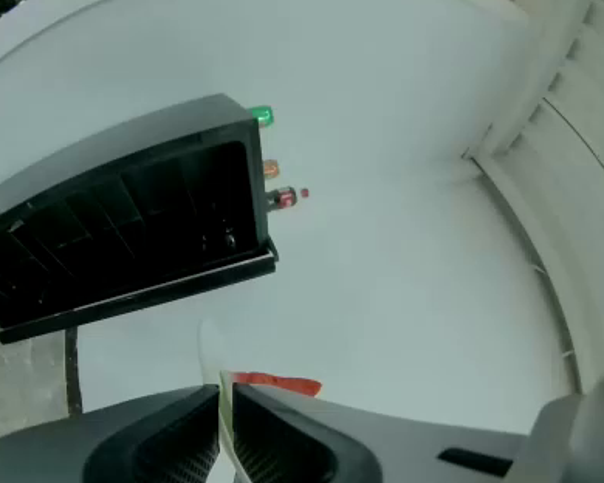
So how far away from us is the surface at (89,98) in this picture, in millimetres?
The depth is 433 mm.
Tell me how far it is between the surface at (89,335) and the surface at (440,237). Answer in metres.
That's roughly 1.939 m.
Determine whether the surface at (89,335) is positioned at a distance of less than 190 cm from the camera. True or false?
True.
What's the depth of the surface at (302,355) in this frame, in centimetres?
Maybe 91.6 cm.
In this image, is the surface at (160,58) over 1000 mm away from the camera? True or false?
False.
